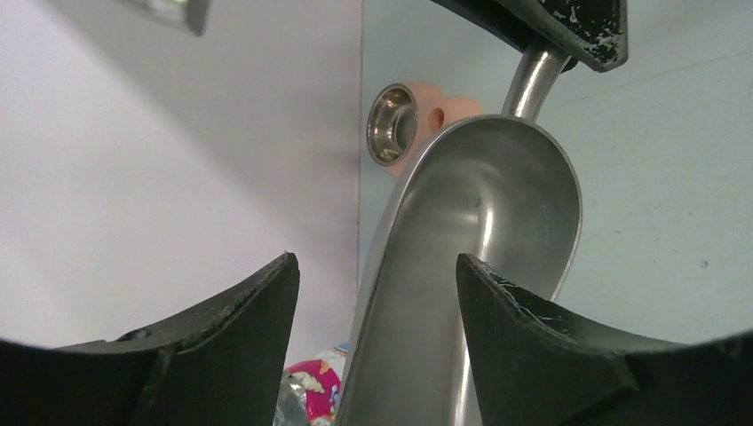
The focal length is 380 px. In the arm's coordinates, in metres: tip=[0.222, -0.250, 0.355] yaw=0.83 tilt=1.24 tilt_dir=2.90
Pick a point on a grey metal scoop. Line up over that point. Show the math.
Grey metal scoop: pixel (485, 201)
Going straight down, the gripper lands at: (678, 254)
Gap right in the picture ≈ 0.008 m (as if seen from straight overhead; perspective puts the point's pixel left of the landing spot)
Gap up in the picture ≈ 0.027 m
Picture right, in the arm's axes = (cos(yaw), sin(yaw)) = (cos(0.83), sin(0.83)) = (0.675, 0.738)
Picture up, in the arm's axes = (-sin(yaw), cos(yaw)) = (-0.738, 0.675)
Move = gap right * picture right + gap up * picture up = 0.008 * (0.675, 0.738) + 0.027 * (-0.738, 0.675) = (-0.015, 0.024) m
New position = tip + move = (0.222, -0.250) + (-0.015, 0.024) = (0.207, -0.226) m
Length of the move = sqrt((-0.015)^2 + 0.024^2) = 0.028 m
Lined up before moving (within 0.02 m)? 0.028 >= 0.02, so no
